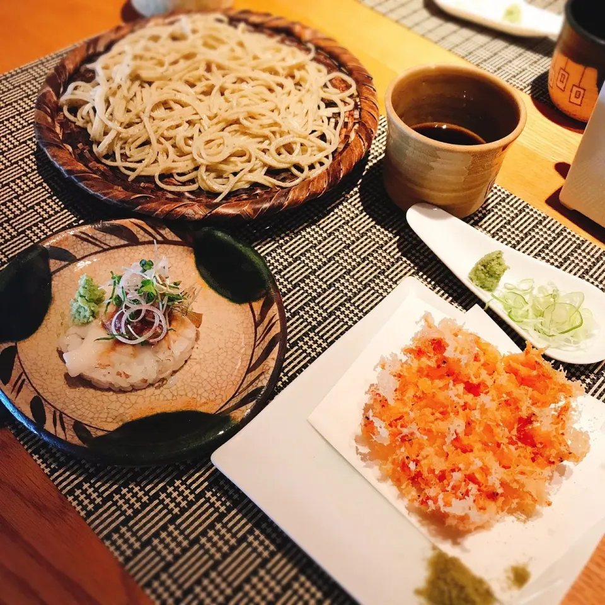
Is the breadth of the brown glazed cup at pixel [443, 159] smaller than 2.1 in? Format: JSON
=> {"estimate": false}
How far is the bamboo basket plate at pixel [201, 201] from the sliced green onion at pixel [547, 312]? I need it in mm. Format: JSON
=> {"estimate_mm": 212}
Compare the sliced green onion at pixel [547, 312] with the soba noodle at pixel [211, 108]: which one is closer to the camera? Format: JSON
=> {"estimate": "sliced green onion"}
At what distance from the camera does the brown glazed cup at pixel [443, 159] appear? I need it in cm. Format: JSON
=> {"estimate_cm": 45.5}
